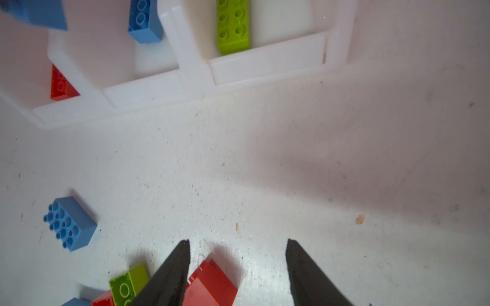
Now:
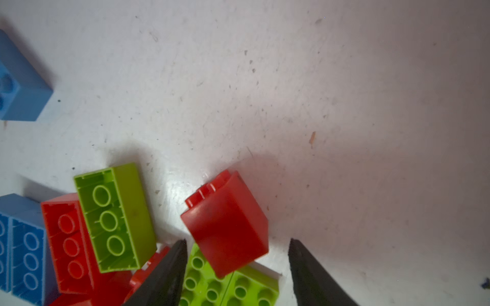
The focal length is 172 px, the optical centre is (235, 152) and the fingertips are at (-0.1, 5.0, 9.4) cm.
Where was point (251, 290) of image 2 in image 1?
out of view
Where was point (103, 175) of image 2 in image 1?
[124, 276]
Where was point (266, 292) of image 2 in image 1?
out of view
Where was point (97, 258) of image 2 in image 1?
out of view
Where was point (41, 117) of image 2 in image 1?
[90, 242]
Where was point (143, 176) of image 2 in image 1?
[148, 269]
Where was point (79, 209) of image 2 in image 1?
[112, 302]
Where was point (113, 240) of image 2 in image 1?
out of view
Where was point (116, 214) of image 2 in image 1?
[132, 301]
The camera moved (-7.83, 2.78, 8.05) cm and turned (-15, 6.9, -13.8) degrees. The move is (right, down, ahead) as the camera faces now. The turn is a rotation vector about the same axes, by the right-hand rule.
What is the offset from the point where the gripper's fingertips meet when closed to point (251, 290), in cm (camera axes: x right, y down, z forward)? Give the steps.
In image 1: out of view, so can't triangulate
Depth by eye ≈ 11.4 cm
Right of the camera ≈ 1.1 cm
Down from the camera ≈ 8.6 cm
Offset = (right, down, depth) - fingertips = (1.1, 8.6, 11.4) - (-0.1, 5.0, 9.4) = (1.2, 3.6, 2.0) cm
Between the fingers? no
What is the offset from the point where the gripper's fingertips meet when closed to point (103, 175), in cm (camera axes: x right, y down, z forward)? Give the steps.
In image 1: (124, 276)
Lens distortion: small, but non-square pixels can throw off triangulation
Depth by eye ≈ 11.3 cm
Right of the camera = (x - centre x) · depth / focal length = (103 - 235) · 11.3 / 172 = -8.7 cm
Down from the camera = (y - centre y) · depth / focal length = (175 - 152) · 11.3 / 172 = 1.5 cm
Offset = (right, down, depth) - fingertips = (-8.7, 1.5, 11.3) - (-0.1, 5.0, 9.4) = (-8.6, -3.5, 1.9) cm
Between the fingers? no
